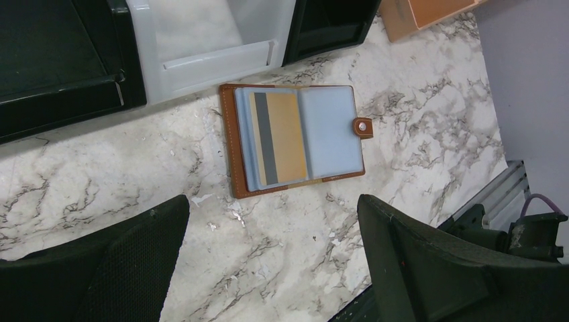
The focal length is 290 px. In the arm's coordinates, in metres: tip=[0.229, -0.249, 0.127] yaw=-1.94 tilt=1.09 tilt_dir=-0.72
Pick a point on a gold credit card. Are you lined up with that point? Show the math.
Gold credit card: at (277, 130)
Where the gripper would land if lowered vertically: (201, 199)
Error right in the image ~ 0.066 m
Error up in the image ~ 0.065 m
Image right, in the arm's axes = (cos(yaw), sin(yaw)) = (cos(-1.94), sin(-1.94)) = (-0.361, -0.933)
Image up, in the arm's axes = (-sin(yaw), cos(yaw)) = (0.933, -0.361)
Move = error right * image right + error up * image up = 0.066 * (-0.361, -0.933) + 0.065 * (0.933, -0.361) = (0.037, -0.085) m
Goal = tip + move = (0.229, -0.249) + (0.037, -0.085) = (0.266, -0.334) m
Length of the move = sqrt(0.037**2 + (-0.085)**2) = 0.093 m
Lined up (within 0.02 m)? 0.093 >= 0.02, so no
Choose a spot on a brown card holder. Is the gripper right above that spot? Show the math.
Brown card holder: at (362, 122)
Where the gripper would land if lowered vertically: (201, 199)
Error right in the image ~ 0.164 m
Error up in the image ~ 0.083 m
Image right, in the arm's axes = (cos(yaw), sin(yaw)) = (cos(-1.94), sin(-1.94)) = (-0.361, -0.933)
Image up, in the arm's axes = (-sin(yaw), cos(yaw)) = (0.933, -0.361)
Move = error right * image right + error up * image up = 0.164 * (-0.361, -0.933) + 0.083 * (0.933, -0.361) = (0.018, -0.183) m
Goal = tip + move = (0.229, -0.249) + (0.018, -0.183) = (0.247, -0.432) m
Length of the move = sqrt(0.018**2 + (-0.183)**2) = 0.184 m
Lined up (within 0.02 m)? 0.184 >= 0.02, so no
